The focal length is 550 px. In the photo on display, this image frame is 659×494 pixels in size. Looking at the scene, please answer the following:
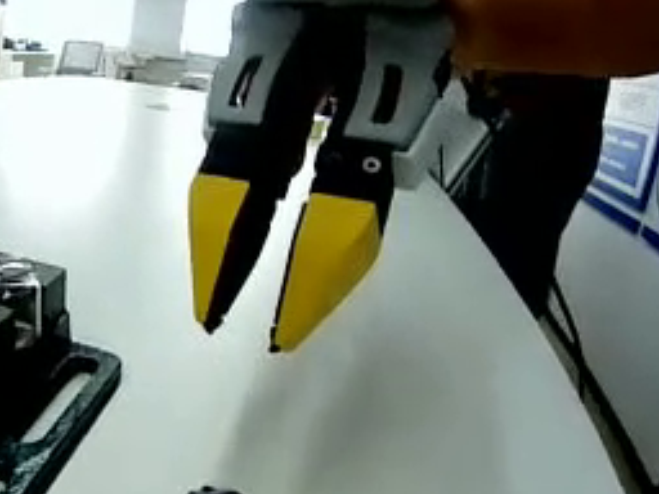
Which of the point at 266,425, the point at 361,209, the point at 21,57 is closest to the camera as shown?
the point at 361,209

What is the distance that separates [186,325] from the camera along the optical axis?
27.0 cm

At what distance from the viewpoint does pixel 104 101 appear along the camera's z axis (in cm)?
107.9

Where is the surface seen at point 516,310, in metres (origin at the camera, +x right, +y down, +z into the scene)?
(0.161, 0.048, 0.443)

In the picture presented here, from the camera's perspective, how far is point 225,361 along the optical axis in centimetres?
24.9

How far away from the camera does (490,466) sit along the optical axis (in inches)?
8.92

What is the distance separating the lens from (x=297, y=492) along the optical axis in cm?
17.9

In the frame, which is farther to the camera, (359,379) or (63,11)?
(63,11)

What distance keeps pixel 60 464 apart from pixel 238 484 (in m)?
0.06

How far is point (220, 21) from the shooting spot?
4883 mm

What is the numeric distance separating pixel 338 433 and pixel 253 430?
0.04 meters

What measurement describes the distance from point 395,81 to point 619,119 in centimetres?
283.4

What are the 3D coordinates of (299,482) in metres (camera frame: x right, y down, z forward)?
(-0.008, 0.085, 0.185)

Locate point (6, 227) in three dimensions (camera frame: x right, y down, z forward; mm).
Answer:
(-223, -19, 331)

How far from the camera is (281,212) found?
52.7 centimetres

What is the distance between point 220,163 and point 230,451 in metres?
0.10

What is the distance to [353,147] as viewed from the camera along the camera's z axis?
0.17 metres

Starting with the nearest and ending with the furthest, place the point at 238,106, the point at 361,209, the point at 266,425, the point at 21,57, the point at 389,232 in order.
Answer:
the point at 361,209
the point at 238,106
the point at 266,425
the point at 389,232
the point at 21,57

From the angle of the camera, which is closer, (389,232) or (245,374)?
(245,374)

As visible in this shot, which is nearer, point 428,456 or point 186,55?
point 428,456

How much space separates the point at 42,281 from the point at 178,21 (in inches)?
212.78

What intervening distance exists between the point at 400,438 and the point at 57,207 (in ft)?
1.04

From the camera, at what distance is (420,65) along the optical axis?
18.0 centimetres
